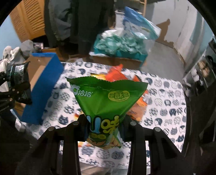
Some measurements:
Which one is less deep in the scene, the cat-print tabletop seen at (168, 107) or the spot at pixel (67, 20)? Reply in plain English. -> Of the cat-print tabletop seen at (168, 107) and the spot at pixel (67, 20), nearest the camera position is the cat-print tabletop seen at (168, 107).
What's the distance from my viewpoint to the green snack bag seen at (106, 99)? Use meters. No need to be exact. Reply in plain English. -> The green snack bag seen at (106, 99) appears at a camera distance of 0.08 meters.
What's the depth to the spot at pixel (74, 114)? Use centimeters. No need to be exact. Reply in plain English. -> In this image, the depth of the spot at pixel (74, 114) is roughly 28 centimeters.
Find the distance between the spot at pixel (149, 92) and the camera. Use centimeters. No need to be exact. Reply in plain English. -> In this image, the depth of the spot at pixel (149, 92) is roughly 33 centimeters.
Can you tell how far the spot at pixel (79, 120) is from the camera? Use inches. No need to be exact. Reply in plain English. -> Measured from the camera, the spot at pixel (79, 120) is 3 inches away.
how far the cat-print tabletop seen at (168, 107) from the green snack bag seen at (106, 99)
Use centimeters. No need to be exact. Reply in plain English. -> The straight-line distance between the cat-print tabletop seen at (168, 107) and the green snack bag seen at (106, 99) is 35 centimeters.
